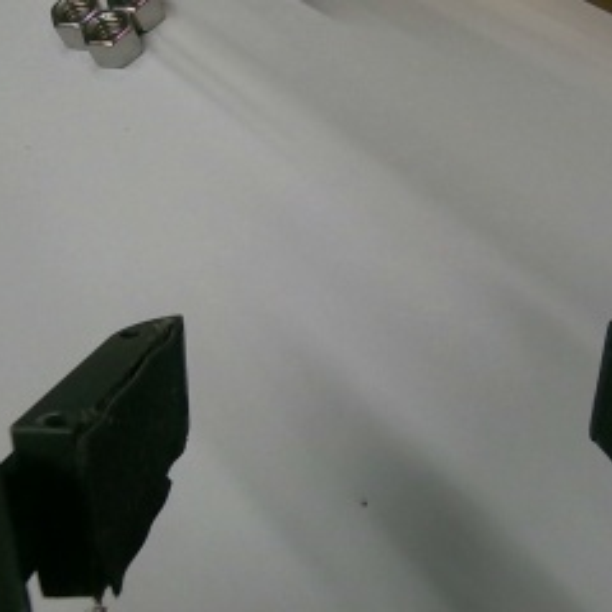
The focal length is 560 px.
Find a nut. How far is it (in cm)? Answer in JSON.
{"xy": [113, 39], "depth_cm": 22.8}
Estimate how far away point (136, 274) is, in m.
0.190
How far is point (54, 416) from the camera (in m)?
0.067
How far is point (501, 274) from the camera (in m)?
0.173
